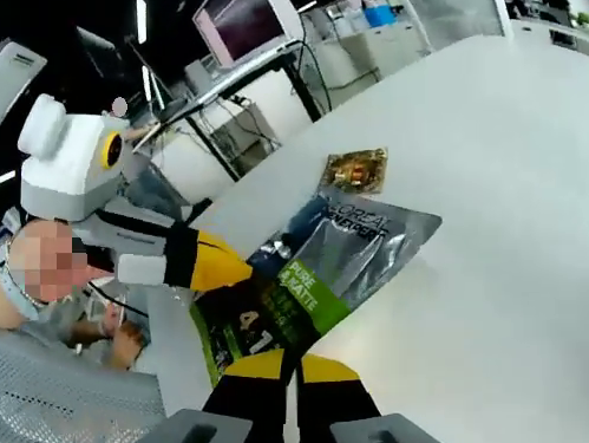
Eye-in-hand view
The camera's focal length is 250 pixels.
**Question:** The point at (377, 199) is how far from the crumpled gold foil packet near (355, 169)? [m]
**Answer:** I'd say 0.048m.

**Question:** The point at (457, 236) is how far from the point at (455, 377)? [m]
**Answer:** I'd say 0.081m.

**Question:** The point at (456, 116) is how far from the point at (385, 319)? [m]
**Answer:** I'd say 0.231m.

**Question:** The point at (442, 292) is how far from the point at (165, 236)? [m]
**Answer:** I'd say 0.186m.

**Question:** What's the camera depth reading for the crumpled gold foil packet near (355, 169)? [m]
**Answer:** Around 0.217m.

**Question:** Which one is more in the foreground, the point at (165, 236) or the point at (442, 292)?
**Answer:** The point at (442, 292) is in front.

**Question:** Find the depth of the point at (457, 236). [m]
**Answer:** Looks like 0.125m.

